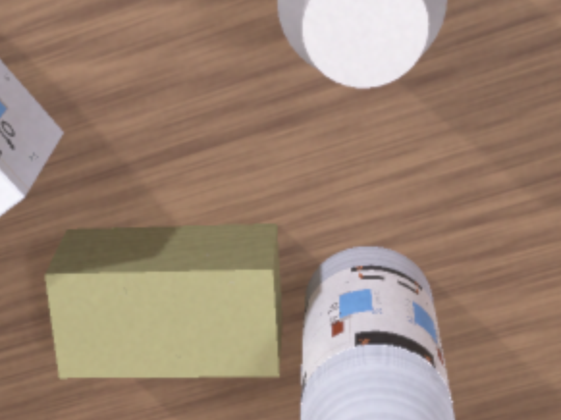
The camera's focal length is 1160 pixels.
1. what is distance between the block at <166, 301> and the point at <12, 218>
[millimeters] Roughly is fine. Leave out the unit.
71
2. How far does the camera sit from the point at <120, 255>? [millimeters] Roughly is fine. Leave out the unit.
388
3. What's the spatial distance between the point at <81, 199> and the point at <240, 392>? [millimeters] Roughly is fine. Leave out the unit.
95
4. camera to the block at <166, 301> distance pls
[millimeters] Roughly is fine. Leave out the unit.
379
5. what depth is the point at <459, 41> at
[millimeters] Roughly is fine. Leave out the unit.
378
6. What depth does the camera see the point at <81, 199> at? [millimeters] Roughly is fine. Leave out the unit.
405
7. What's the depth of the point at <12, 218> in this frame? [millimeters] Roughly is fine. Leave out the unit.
409
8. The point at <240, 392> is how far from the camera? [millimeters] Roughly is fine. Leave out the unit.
434
